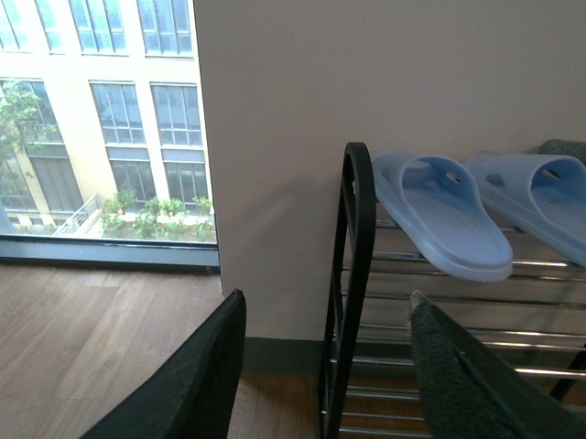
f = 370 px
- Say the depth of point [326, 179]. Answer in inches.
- 20.3 inches
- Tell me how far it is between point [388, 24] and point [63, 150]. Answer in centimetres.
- 99.7 centimetres
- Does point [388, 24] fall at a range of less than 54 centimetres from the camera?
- yes
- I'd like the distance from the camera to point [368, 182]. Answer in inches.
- 12.9 inches
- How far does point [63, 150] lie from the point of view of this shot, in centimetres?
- 104.6 centimetres
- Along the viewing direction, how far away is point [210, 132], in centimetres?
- 48.7 centimetres
